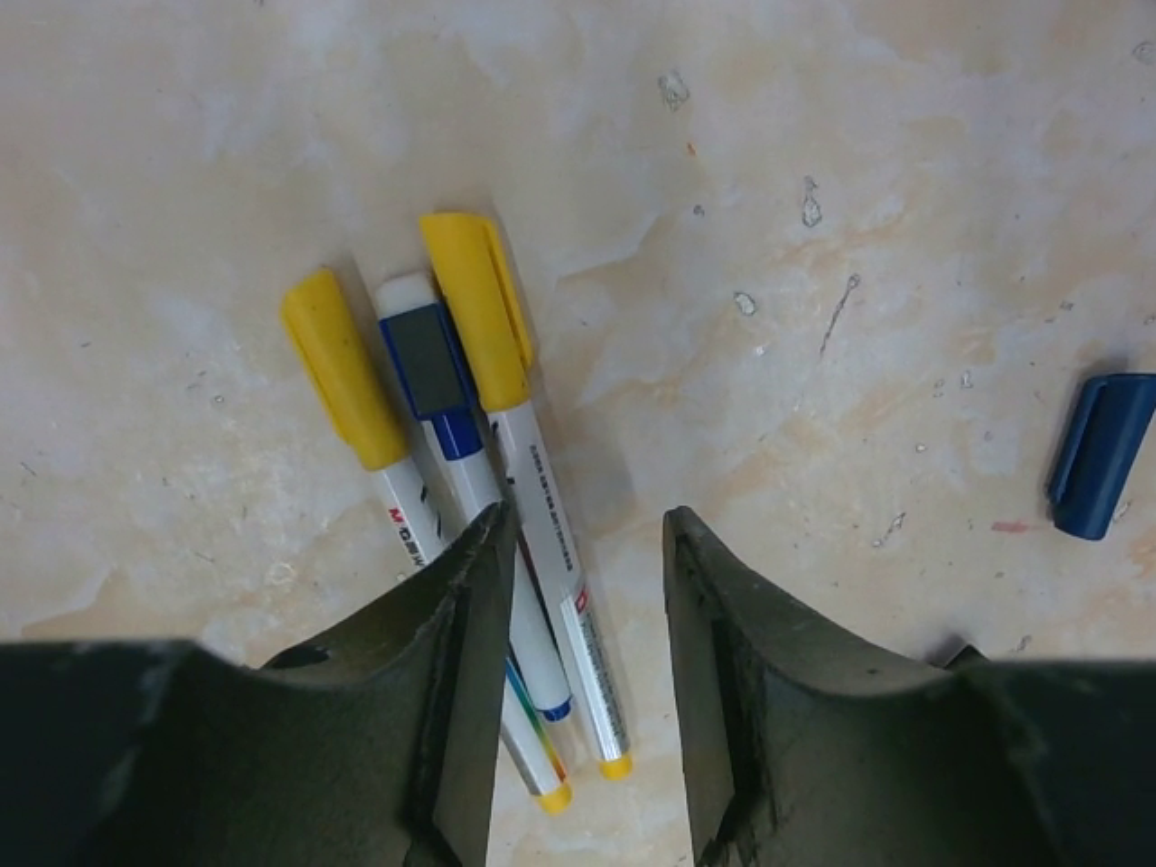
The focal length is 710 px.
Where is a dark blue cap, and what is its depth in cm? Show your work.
Location: (1113, 407)
Edge pixels: (1069, 534), (1127, 374)
Apparent size = √((1127 − 1069)² + (534 − 374)²) = 170 px
Physical size ≈ 4.0 cm
Distance = focal length × physical size / apparent size = 710 × 4.0 / 170 = 16.7 cm
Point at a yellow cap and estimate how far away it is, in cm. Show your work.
Location: (315, 315)
Edge pixels: (302, 284), (383, 467)
Apparent size = √((383 − 302)² + (467 − 284)²) = 200 px
Physical size ≈ 4.1 cm
Distance = focal length × physical size / apparent size = 710 × 4.1 / 200 = 14.6 cm
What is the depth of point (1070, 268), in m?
0.162
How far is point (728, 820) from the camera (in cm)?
7.4
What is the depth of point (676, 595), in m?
0.122
